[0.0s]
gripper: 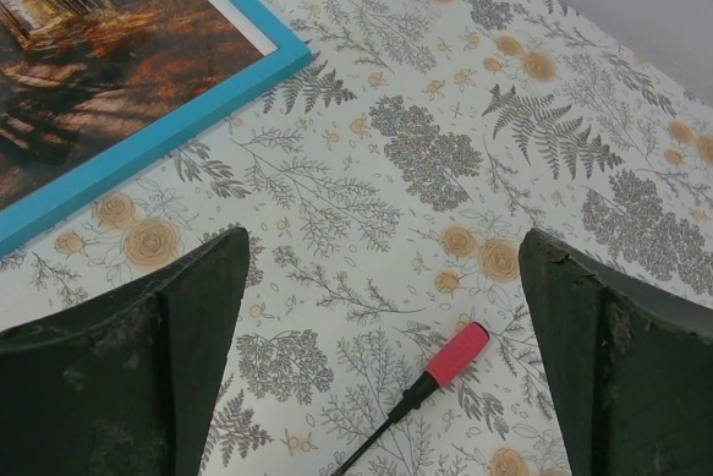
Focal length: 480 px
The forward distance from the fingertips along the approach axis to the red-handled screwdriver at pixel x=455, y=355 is 4.6 cm.
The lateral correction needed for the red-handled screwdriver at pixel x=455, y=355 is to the right.
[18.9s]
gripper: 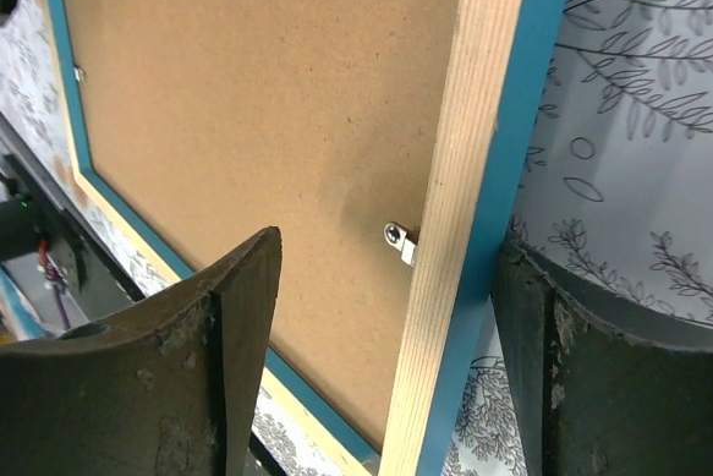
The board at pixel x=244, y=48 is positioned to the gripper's left.
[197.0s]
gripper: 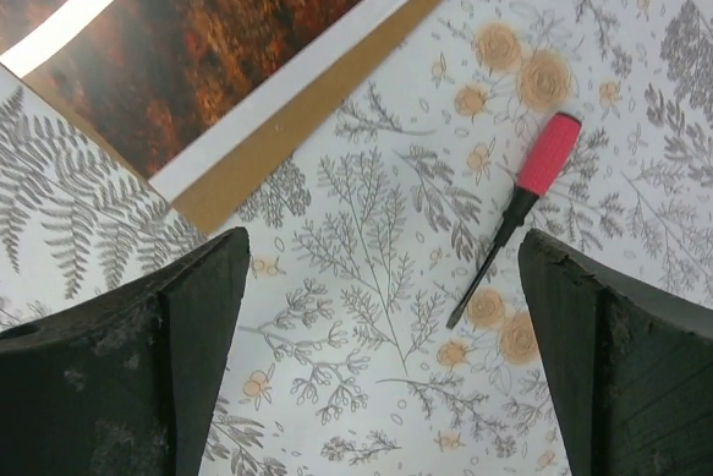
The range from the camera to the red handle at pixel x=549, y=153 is 30.7 cm.
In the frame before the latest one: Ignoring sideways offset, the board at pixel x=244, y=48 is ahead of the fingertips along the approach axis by 8.9 cm.
